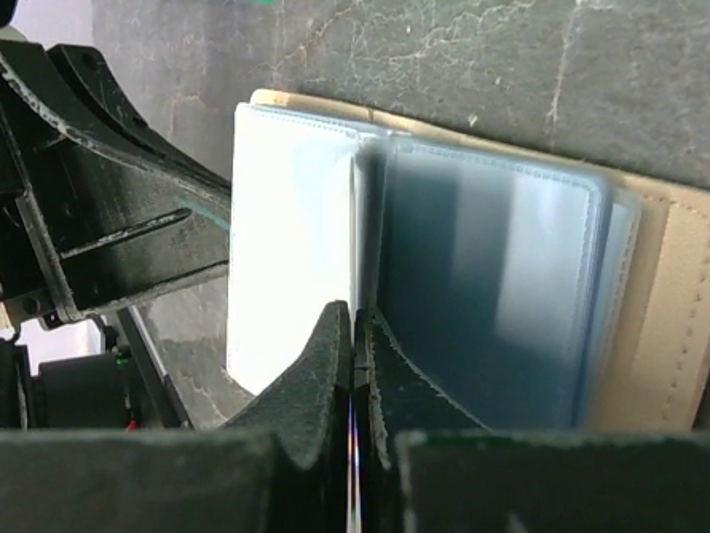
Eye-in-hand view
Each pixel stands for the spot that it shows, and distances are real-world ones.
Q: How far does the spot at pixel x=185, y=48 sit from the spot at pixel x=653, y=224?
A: Roughly 271 mm in a straight line.
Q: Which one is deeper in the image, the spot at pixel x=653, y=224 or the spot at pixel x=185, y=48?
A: The spot at pixel x=185, y=48 is further away.
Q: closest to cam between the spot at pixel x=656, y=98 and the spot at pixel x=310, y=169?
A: The spot at pixel x=656, y=98, it seems.
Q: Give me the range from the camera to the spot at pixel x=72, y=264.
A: Around 217 mm.
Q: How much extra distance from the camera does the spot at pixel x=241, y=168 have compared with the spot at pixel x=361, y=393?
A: 104 mm more distance.
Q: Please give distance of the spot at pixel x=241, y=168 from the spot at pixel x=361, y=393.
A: Straight line: 121 mm.
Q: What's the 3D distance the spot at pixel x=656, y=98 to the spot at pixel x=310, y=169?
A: Best guess: 98 mm.
